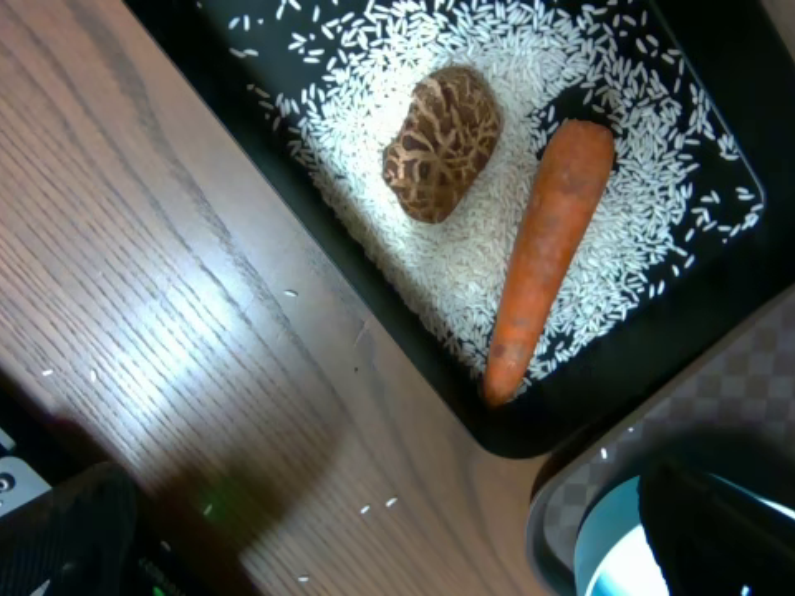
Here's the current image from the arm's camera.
Left or right: where is the carrot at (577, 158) relative to the jaws? Reply in plain English. For the carrot, it's right.
How much does the wrist need to advance for the fingertips to be even with the carrot (cm)? Reply in plain English. Looks like 14.8 cm.
Please report the distance between the fingertips and the black tray at (721, 32). [cm] Reply in plain English. The gap is 22.7 cm.
